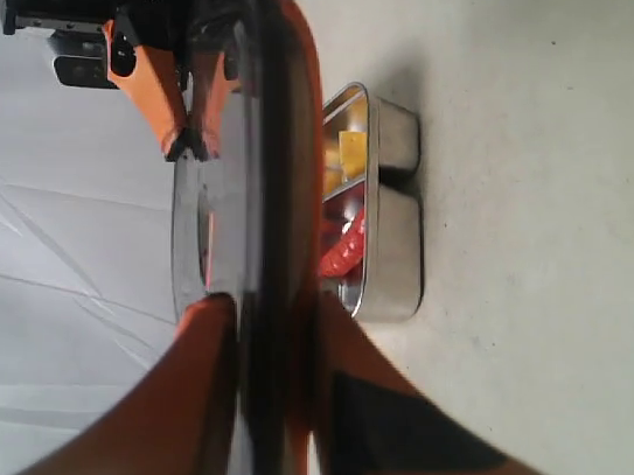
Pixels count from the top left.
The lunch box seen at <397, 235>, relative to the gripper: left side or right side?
right
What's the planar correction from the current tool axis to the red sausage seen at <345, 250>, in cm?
7.2 centimetres right, 17.0 centimetres down
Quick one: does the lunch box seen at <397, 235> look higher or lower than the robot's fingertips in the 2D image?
higher
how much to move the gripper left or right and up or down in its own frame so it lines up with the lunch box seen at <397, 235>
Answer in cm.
10.3 centimetres right, 12.5 centimetres down
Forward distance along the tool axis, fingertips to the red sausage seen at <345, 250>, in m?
0.373 metres
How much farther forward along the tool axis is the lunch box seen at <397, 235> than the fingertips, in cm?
31.1 centimetres
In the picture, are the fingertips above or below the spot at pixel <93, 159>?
below
